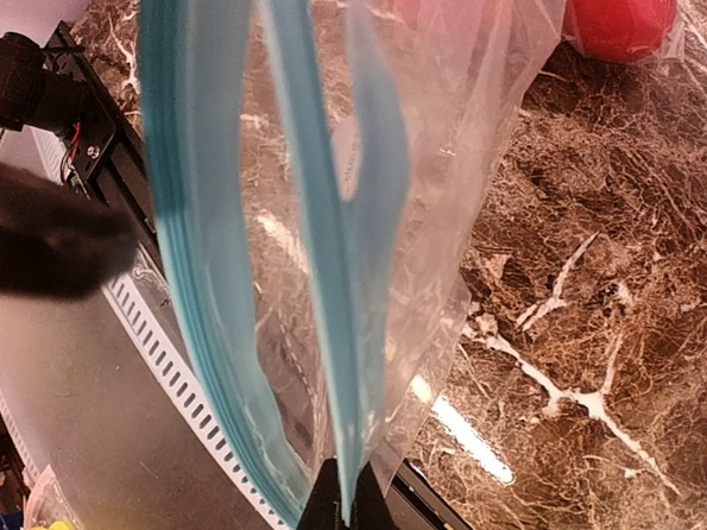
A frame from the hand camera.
please estimate depth for pixel 305,377
Measure in metres. Return JSON.
Answer:
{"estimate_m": 0.263}
I want the one farther from the camera, pixel 281,185 or pixel 450,279. Return JSON.
Answer:
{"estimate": "pixel 281,185"}
Is pixel 109,491 at less than 0.2 m from the camera? Return JSON.
Answer:
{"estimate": false}
